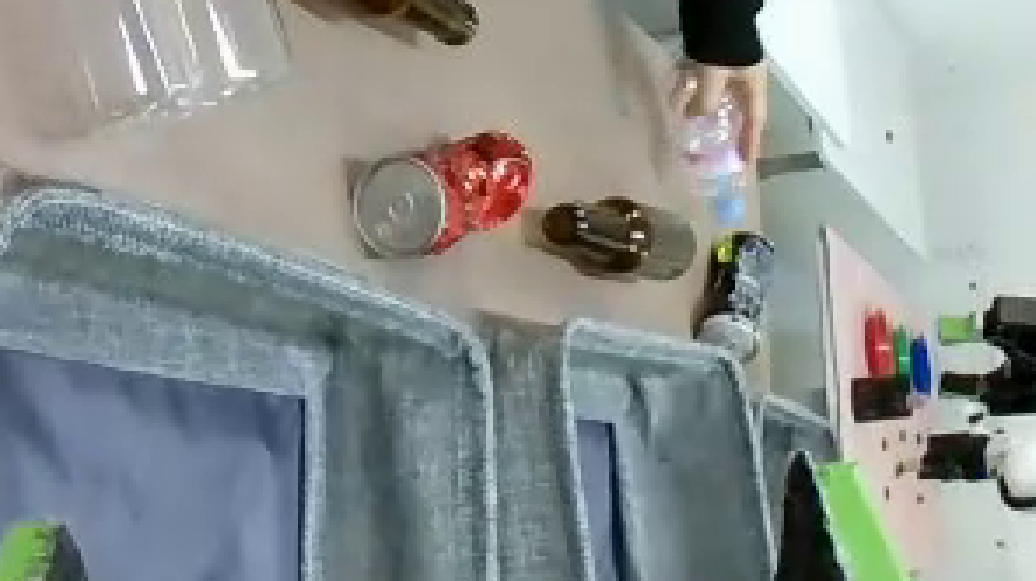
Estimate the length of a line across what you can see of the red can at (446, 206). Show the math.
Actual size ≈ 4.6 cm
Endpoints: (431, 149), (456, 241)
Apparent size = √((456 - 431)² + (241 - 149)²) = 95 px
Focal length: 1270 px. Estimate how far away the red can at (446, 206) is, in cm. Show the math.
Depth = focal length · actual size / apparent size = 1270 · 4.6 / 95 = 61.5 cm
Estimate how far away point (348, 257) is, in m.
0.618
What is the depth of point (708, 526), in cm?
82.7
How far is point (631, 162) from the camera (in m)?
0.979
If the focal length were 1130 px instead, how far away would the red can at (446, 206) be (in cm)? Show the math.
Depth = focal length · actual size / apparent size = 1130 · 4.6 / 95 = 54.7 cm
